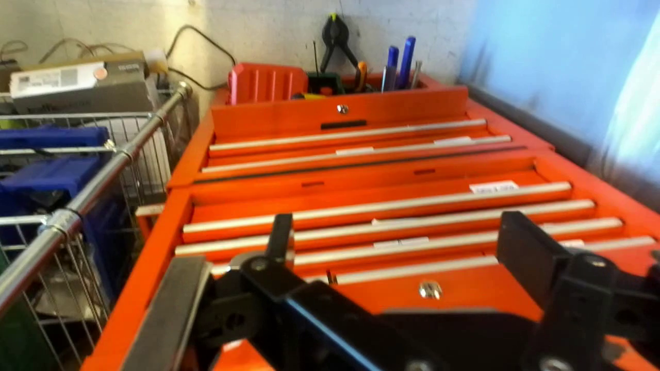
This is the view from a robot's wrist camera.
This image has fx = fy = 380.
Input: Would you say point (25, 38) or point (184, 351) is farther from the camera?
a) point (25, 38) b) point (184, 351)
Output: a
Input: Which is closer to the camera if you compare point (89, 118) and point (611, 217)?
a) point (611, 217) b) point (89, 118)
Output: a
Input: What distance is point (343, 64) from the camera at?
a) 2.146 m b) 1.296 m c) 0.783 m
Output: b
